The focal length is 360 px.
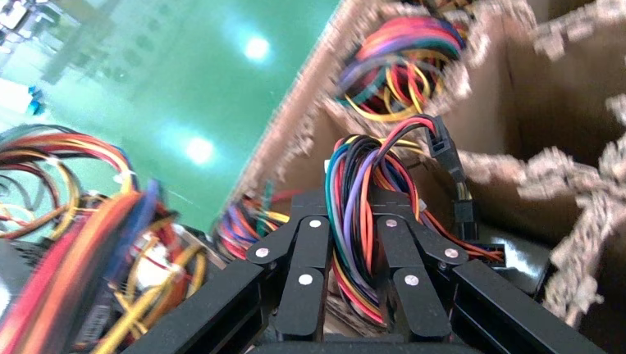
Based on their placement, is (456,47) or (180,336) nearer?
(180,336)

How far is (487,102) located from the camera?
21.5 cm

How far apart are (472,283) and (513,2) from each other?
0.544ft

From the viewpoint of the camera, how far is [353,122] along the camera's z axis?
0.723ft

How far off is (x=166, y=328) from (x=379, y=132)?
6.28 inches

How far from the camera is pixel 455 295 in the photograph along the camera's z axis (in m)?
0.102

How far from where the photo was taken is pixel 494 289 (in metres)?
0.092

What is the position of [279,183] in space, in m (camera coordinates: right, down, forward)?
(-0.021, 0.004, 0.229)

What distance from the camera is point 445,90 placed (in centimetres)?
19.2

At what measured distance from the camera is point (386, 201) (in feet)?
0.466

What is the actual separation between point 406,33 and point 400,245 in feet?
0.422

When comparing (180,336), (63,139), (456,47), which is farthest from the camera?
(63,139)

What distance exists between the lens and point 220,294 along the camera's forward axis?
9.2cm

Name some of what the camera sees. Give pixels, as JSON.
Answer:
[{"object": "coloured wires", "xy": [358, 179]}]

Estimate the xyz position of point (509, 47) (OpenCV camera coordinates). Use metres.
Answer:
(0.116, -0.077, 0.204)

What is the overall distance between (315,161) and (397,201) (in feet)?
0.342

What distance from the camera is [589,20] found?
0.563 ft

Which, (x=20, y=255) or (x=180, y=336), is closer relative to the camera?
(x=180, y=336)
